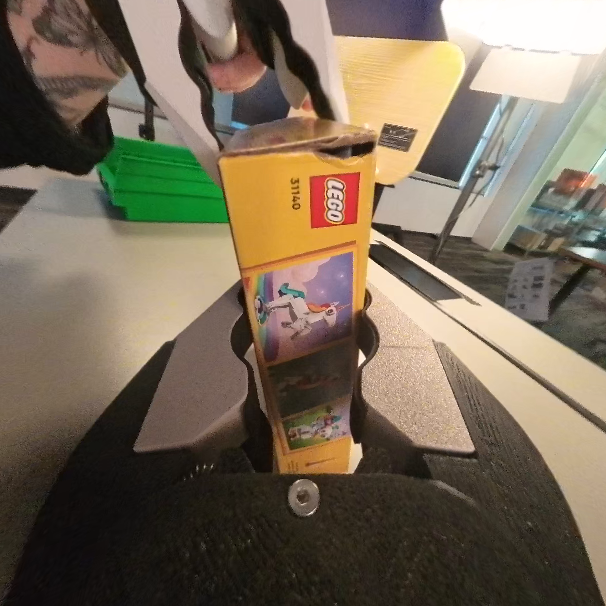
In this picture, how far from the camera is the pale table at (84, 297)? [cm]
Its depth is about 28.9 centimeters.
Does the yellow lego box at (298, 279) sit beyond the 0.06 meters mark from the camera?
yes
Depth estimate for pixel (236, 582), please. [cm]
Around 4.0 centimeters.
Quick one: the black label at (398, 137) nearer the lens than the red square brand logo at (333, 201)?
no
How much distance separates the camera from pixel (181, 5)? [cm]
The depth is 12.7 centimeters.
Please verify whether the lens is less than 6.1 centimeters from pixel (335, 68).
no
